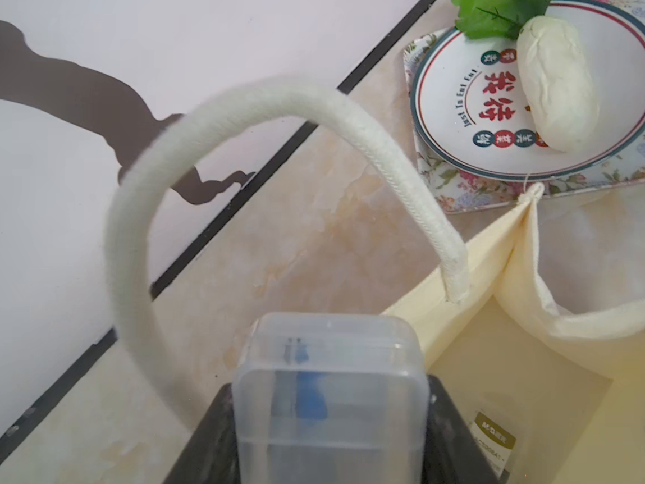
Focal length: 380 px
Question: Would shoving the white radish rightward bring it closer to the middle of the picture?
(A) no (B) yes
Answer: (A)

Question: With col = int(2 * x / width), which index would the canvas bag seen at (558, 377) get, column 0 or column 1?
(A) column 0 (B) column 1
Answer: (B)

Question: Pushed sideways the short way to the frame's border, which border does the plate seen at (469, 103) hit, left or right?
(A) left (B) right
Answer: (B)

